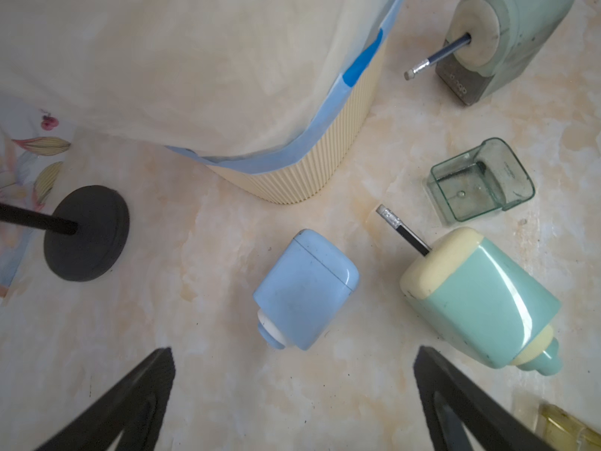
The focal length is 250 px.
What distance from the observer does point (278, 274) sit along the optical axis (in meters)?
0.175

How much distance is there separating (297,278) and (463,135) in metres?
0.214

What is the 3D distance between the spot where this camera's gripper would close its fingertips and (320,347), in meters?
0.148

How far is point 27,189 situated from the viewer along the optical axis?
323 mm

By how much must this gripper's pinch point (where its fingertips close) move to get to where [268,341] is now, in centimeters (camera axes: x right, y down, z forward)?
(-2.0, 2.5, 7.7)

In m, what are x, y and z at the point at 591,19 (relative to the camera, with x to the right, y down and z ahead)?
(0.286, -0.189, 0.248)

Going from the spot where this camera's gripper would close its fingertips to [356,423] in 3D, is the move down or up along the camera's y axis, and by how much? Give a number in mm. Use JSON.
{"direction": "down", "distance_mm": 105}

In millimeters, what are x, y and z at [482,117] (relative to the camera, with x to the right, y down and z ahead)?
(178, -100, 249)

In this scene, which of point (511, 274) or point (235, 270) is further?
point (235, 270)

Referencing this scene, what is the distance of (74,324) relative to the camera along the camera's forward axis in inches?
11.41

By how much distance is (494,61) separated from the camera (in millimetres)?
201

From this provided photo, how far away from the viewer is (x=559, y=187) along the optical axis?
0.733 feet

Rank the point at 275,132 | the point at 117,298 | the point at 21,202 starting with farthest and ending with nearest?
the point at 21,202 → the point at 117,298 → the point at 275,132

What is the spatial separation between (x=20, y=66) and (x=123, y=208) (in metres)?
0.262

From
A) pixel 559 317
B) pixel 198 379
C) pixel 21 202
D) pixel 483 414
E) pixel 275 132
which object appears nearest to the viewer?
pixel 483 414

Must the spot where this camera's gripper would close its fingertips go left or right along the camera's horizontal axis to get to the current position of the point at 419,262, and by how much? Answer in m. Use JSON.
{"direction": "right", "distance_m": 0.082}

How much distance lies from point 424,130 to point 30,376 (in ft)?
1.648

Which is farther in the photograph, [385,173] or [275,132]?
[385,173]

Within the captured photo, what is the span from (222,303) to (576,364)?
295 millimetres

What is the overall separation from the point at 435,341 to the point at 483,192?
0.132 m

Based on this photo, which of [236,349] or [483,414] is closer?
[483,414]

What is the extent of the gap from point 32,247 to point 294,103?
0.417m

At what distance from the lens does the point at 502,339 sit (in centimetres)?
14.2

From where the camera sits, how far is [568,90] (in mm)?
239

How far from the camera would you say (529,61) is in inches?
9.00

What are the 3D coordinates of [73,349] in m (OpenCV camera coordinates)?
(-0.256, 0.131, 0.283)

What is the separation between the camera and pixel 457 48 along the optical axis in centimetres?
20.2
